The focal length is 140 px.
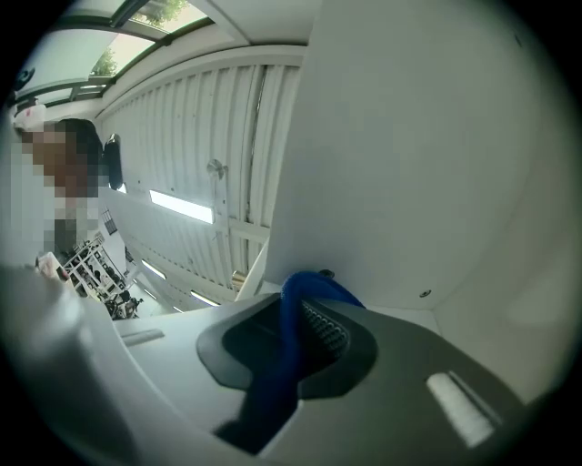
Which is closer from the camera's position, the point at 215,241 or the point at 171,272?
the point at 215,241

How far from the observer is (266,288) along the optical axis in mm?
133

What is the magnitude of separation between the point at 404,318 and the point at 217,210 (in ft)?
6.260

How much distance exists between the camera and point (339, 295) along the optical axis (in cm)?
11.1

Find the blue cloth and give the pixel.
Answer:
(288, 365)

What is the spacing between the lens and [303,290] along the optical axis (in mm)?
105

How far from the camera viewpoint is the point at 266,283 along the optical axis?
137mm

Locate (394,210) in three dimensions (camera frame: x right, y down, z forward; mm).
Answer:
(65, -12, 75)

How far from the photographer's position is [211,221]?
1.429 m

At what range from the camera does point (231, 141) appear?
126.5cm

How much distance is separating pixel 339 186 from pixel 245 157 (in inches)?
61.96

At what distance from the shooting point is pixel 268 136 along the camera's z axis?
4.005ft

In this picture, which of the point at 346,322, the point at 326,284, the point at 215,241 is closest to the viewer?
the point at 346,322

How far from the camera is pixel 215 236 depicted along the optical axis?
1.980 metres

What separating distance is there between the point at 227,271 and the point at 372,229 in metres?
2.798

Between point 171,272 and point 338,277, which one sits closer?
point 338,277

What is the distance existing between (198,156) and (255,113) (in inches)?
33.89

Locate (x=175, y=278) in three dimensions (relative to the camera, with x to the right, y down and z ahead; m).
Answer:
(-3.129, 1.307, 2.905)
